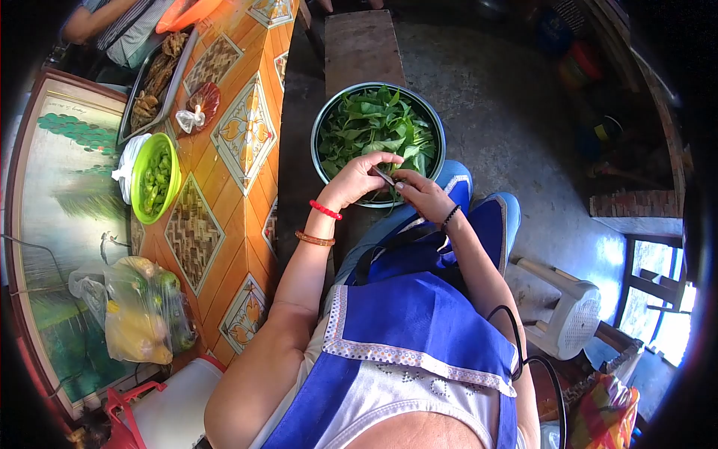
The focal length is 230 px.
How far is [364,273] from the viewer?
388 millimetres

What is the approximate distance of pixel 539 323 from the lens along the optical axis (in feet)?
2.957

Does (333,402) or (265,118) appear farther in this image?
(265,118)

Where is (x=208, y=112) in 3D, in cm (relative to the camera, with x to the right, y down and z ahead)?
(-26.4, -21.6, 32.4)

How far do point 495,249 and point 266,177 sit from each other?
19.79 inches

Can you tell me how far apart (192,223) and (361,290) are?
1.093ft

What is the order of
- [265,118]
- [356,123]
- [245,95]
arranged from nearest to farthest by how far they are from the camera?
[245,95]
[265,118]
[356,123]

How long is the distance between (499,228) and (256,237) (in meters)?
0.498

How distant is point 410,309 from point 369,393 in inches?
3.43

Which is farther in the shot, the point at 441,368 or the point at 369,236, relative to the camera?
the point at 369,236

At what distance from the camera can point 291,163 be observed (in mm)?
1084

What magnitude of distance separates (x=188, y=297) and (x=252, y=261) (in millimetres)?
187

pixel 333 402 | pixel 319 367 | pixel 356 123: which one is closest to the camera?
pixel 333 402

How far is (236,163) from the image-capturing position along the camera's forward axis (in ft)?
1.084

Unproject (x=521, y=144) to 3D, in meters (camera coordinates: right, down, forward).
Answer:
(0.869, -0.436, 0.873)

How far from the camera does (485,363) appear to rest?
17.1cm

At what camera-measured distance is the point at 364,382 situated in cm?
16.2

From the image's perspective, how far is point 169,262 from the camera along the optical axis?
36.9cm

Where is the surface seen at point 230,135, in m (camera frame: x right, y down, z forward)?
(-0.209, -0.162, 0.331)

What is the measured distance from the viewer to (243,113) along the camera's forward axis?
0.325 metres

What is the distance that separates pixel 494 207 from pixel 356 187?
13.00 inches

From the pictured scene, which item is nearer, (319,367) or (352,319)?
(319,367)

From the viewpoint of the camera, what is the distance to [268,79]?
355 mm
